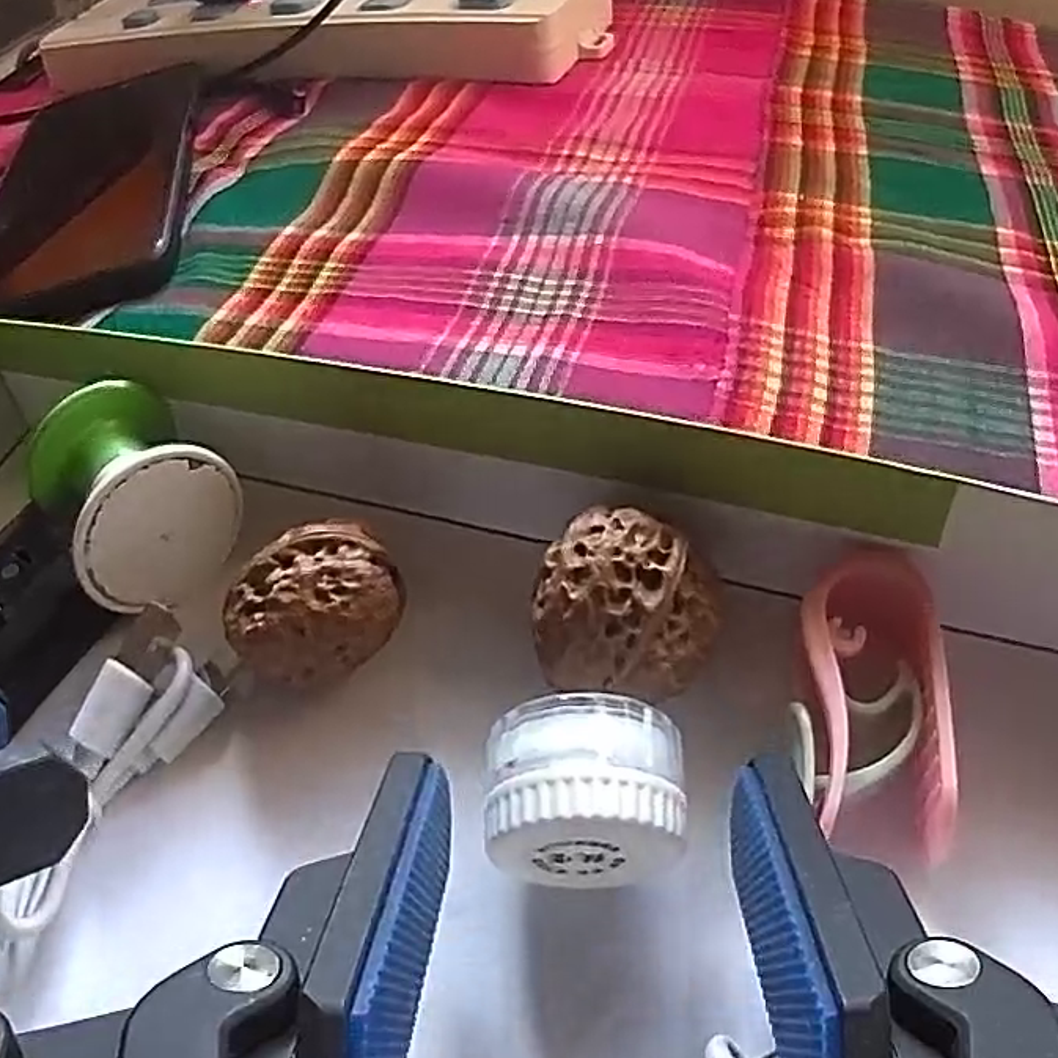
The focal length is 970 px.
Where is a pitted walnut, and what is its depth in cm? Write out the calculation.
Pixel: (624, 602)
Opposite edges: (533, 590), (721, 609)
Span in the image = √((721 - 533)² + (609 - 590)²) = 189 px
Physical span ≈ 2.8 cm
Depth = focal length · physical span / span in the image = 970 · 2.8 / 189 = 14.4 cm
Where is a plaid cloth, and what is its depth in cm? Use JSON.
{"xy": [668, 209], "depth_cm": 24.7}
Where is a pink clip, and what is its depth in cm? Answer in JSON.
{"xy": [881, 697], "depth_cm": 13.4}
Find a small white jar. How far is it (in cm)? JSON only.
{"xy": [585, 786], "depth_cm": 11.6}
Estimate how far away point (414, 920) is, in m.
0.096
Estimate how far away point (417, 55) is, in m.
0.312
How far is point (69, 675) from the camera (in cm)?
16.1
